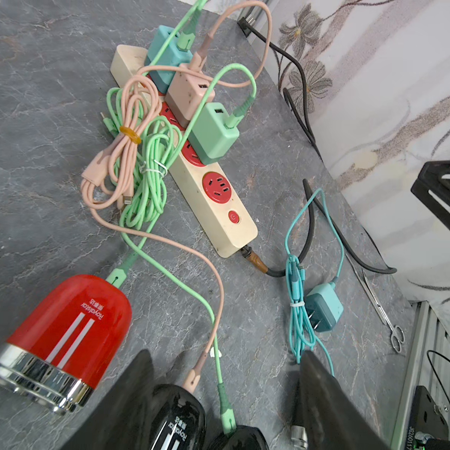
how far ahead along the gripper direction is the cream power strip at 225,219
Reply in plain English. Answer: In the gripper's forward direction, the gap from the tips to the cream power strip at 225,219 measures 173 millimeters.
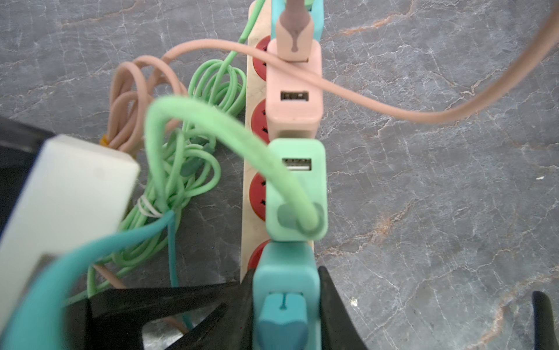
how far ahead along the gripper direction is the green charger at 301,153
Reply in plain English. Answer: In the gripper's forward direction, the gap from the tips to the green charger at 301,153 measures 13 millimeters.
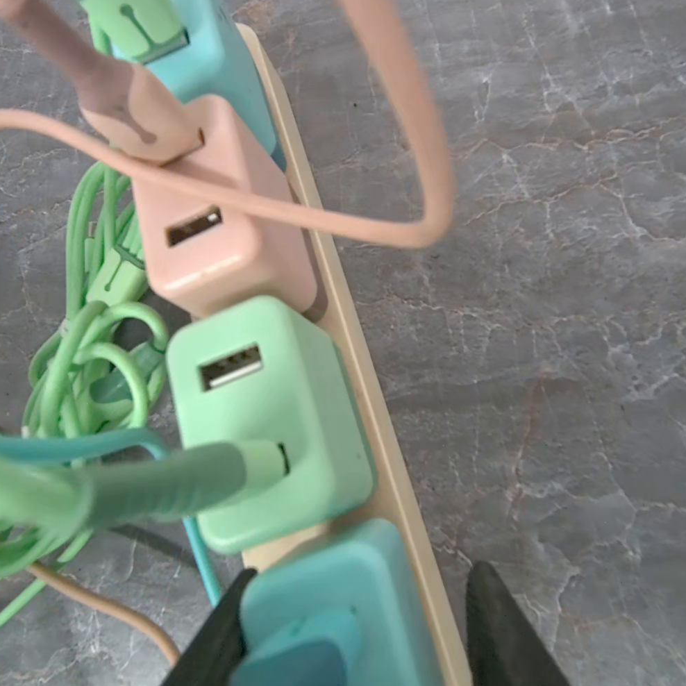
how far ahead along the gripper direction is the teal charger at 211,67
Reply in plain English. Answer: In the gripper's forward direction, the gap from the tips to the teal charger at 211,67 measures 69 millimeters.
